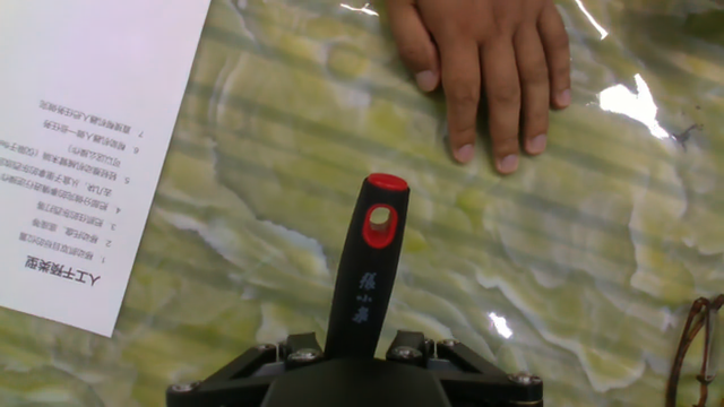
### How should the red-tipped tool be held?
Grip it firmly by its long handle so that it doesn't slip or twist.

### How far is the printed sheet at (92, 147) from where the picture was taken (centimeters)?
Approx. 34.6 cm.

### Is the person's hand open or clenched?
Open, palm down

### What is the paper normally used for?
It is used for giving people printed information to read.

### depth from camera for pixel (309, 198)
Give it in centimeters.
Approx. 35.5 cm.

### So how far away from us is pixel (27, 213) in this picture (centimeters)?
Approx. 34.4 cm.

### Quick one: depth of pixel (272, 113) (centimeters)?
Approx. 35.3 cm.

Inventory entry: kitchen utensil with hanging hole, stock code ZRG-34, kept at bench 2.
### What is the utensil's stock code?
ZRG-34

